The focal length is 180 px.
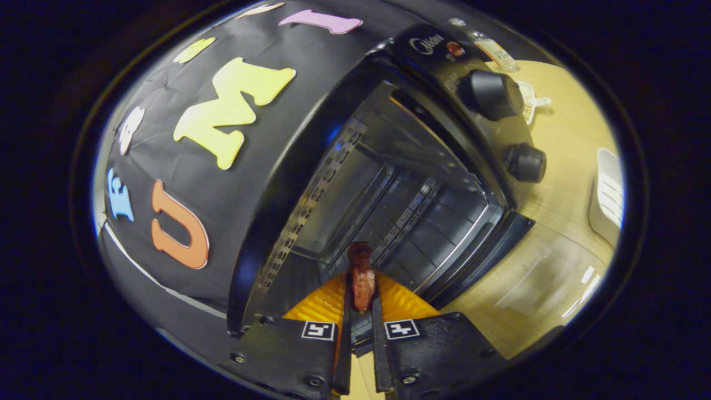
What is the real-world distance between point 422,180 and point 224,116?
20.61 inches

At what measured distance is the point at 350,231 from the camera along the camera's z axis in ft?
1.017

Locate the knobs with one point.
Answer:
(491, 94)

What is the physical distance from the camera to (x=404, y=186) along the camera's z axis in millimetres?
264

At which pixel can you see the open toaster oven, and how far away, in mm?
(389,183), 301 mm

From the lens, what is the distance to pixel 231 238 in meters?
0.416

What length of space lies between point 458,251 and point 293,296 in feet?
0.690

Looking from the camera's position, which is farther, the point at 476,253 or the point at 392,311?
the point at 476,253

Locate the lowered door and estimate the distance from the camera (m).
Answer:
(483, 250), 0.132 m

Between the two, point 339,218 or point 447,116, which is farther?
point 339,218

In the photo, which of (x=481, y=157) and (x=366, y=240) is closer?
(x=481, y=157)

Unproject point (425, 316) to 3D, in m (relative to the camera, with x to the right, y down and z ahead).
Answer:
(0.036, 0.071, 0.074)

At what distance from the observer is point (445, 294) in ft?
0.456

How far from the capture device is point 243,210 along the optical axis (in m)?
0.410

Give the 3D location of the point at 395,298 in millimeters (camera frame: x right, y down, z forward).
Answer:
(22, 69, 97)

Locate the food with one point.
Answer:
(362,278)

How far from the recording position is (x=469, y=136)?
3.16 inches

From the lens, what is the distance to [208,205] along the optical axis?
0.373 m

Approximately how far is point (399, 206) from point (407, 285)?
0.127 m

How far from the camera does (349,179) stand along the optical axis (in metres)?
0.313

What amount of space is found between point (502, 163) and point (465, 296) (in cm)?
15.4
